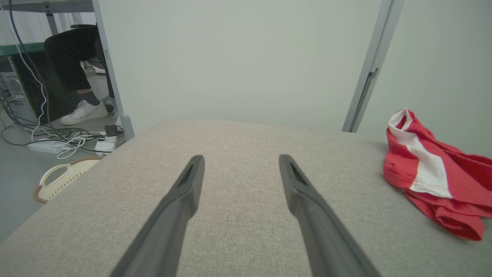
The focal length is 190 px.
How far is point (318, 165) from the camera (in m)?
0.337
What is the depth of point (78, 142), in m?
1.109
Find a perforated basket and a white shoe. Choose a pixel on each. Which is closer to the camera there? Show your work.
Perforated basket: at (57, 181), depth ≈ 69.5 cm
White shoe: at (83, 112), depth ≈ 133.2 cm
Depths: 69.5 < 133.2
Answer: perforated basket
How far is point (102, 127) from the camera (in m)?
1.309
